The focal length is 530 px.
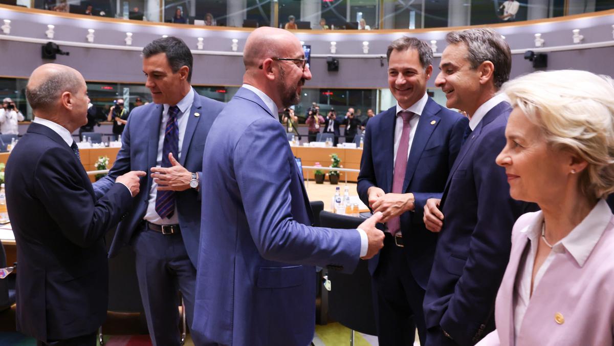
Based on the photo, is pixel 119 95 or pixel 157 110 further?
pixel 119 95

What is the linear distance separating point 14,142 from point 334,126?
8.13m

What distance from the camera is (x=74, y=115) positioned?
95.3 inches

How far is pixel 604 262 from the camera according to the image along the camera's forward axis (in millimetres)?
1073

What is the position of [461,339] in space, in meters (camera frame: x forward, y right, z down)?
(1.73, 0.50, 0.54)

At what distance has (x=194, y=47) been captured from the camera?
16.2 meters

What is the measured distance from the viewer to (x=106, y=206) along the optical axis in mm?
2396

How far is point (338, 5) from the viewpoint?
16438 mm

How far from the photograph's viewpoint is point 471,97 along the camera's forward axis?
2.06 metres

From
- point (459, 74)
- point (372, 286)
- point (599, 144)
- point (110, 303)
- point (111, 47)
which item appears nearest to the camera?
point (599, 144)

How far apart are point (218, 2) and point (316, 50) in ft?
11.0

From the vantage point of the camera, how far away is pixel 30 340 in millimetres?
3787

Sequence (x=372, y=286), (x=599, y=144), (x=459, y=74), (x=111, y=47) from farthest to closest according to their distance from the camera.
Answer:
(x=111, y=47) > (x=372, y=286) > (x=459, y=74) > (x=599, y=144)

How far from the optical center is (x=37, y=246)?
2283 mm

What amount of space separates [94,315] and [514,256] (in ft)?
6.22

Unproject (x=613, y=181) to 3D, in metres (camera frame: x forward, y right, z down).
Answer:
(1.13, 0.66, 0.02)

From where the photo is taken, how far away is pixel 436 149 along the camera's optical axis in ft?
7.87

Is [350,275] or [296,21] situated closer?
[350,275]

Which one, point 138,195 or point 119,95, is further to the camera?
point 119,95

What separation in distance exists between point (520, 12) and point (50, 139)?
14478 mm

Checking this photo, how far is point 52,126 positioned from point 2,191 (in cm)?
316

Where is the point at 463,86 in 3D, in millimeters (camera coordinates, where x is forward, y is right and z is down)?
(2049, 607, -333)

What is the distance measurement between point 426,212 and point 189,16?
15.4m
